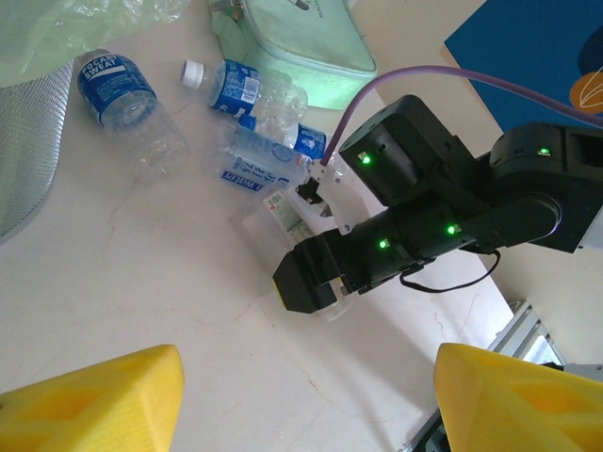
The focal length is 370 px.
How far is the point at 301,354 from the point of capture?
404 mm

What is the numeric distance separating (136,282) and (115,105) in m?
0.17

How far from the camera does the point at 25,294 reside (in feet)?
0.98

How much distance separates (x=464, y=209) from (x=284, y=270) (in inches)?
6.69

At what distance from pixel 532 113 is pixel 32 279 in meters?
0.72

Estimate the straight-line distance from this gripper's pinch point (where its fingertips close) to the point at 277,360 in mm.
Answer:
313

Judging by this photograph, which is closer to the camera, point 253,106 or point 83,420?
point 83,420

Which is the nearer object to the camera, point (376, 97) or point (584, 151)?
point (584, 151)

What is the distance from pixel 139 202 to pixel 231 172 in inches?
4.03

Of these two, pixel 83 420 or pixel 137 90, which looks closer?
pixel 83 420

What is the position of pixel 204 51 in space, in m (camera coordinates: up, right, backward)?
(0.249, -0.139, -0.526)

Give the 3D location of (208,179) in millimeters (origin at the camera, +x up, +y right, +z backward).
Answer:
(54, -110, -437)

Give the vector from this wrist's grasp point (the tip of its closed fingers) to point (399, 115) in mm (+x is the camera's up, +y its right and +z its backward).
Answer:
(109, 64, -156)

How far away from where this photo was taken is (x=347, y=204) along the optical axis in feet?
1.15

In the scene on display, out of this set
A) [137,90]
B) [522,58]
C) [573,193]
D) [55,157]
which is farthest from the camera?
[522,58]

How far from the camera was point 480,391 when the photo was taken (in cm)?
7.1

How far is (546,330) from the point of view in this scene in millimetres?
689

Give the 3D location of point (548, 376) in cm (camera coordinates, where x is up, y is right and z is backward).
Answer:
(-3.0, 4.8, -7.2)

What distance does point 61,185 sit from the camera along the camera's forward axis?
348 millimetres

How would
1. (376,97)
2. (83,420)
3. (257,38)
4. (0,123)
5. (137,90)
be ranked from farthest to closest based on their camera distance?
1. (376,97)
2. (257,38)
3. (137,90)
4. (0,123)
5. (83,420)

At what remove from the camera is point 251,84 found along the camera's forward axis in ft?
1.50

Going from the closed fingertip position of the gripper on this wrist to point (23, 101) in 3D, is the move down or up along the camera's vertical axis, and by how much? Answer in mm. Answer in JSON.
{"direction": "up", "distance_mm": 99}

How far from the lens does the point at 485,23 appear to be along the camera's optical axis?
24.76 inches

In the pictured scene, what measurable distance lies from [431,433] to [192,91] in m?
0.52

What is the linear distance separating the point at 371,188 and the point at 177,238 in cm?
21.1

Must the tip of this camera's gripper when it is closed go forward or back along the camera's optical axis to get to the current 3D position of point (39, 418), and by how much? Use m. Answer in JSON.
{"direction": "back", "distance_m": 0.032}

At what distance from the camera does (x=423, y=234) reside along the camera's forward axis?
28.6 centimetres
